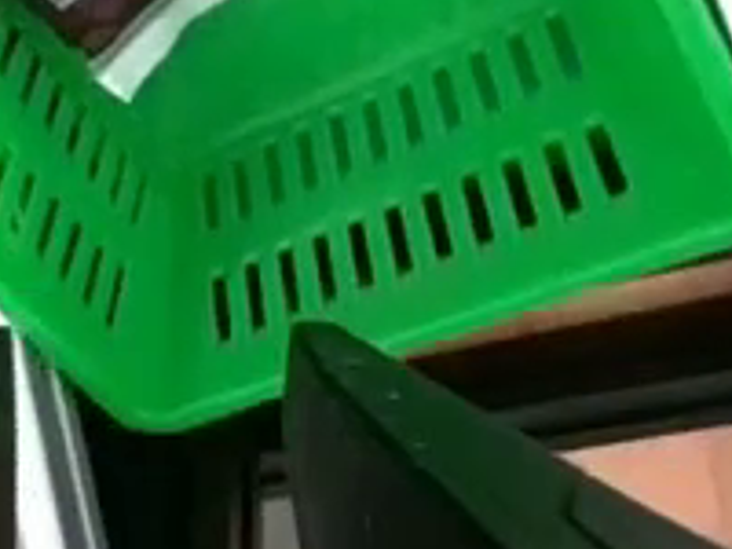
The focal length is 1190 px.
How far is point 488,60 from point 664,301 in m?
0.088

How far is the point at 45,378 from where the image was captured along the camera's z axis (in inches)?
7.96

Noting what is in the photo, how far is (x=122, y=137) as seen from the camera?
8.92 inches

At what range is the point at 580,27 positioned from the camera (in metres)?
0.211

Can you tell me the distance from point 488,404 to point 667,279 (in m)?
0.047

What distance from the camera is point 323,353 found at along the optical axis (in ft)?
0.349

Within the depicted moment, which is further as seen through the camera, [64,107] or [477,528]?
[64,107]

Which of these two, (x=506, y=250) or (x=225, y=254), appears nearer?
(x=506, y=250)

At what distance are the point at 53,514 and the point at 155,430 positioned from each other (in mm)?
26

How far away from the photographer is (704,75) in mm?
166

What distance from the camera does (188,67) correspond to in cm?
22.5

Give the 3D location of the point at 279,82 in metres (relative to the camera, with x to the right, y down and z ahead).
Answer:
(-0.016, -0.036, 0.228)

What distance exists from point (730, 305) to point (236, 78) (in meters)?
0.121

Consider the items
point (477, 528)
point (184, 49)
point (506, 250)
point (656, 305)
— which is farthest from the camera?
point (656, 305)

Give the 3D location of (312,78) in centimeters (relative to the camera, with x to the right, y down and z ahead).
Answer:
(-1.0, -3.7, 22.8)

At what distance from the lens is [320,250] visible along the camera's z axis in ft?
0.716

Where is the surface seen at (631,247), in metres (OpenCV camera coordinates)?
(0.037, -0.005, 0.191)

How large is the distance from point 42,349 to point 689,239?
0.331 ft

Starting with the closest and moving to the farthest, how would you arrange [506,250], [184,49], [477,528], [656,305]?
[477,528] → [506,250] → [184,49] → [656,305]

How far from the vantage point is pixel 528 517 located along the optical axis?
0.246 ft

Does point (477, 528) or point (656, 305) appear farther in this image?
point (656, 305)

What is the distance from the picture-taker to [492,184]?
20.7 centimetres

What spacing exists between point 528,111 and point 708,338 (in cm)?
9.5
